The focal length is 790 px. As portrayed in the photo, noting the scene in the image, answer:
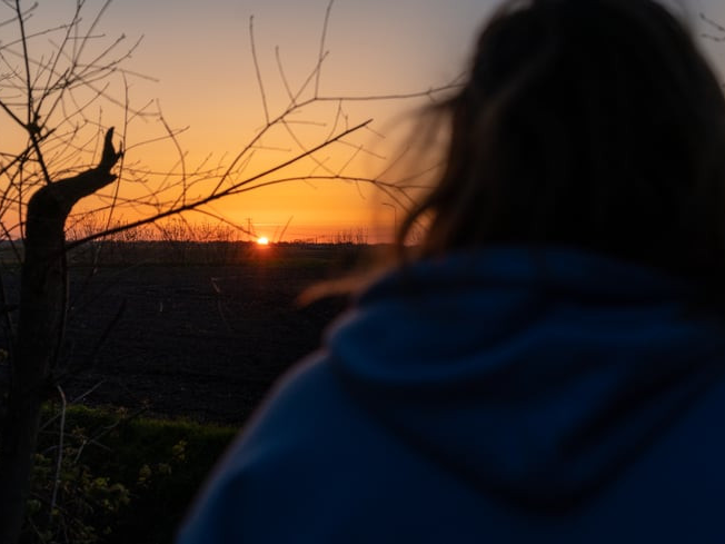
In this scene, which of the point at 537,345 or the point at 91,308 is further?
the point at 91,308

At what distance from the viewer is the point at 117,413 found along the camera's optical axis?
7.53 m

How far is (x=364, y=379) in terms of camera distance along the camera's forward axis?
0.76m

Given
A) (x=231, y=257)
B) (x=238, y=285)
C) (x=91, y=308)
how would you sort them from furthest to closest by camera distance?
(x=238, y=285), (x=91, y=308), (x=231, y=257)

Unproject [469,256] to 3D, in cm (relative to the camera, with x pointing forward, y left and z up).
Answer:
(79, -11, 2)

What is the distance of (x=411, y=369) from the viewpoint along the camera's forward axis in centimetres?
75

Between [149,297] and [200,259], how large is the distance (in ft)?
68.3

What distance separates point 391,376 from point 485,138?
264 mm

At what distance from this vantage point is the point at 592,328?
2.36 feet

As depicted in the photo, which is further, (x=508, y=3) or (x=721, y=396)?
(x=508, y=3)

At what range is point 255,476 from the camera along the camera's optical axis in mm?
836

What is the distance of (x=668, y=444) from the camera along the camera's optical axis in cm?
74

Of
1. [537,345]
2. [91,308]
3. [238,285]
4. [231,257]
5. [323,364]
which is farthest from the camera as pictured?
[238,285]

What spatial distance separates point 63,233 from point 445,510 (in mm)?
1963

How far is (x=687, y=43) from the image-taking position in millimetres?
906

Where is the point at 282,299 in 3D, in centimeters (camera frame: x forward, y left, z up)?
(2005, 200, -70)

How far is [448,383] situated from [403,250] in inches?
8.8

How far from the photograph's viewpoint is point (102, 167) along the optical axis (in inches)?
97.6

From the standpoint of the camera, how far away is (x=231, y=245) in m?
2.71

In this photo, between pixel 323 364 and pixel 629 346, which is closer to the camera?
pixel 629 346

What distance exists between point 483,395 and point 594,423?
0.33 feet

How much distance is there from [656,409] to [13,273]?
2629 mm

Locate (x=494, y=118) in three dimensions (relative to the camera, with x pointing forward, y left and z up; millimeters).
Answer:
(812, -135, 158)
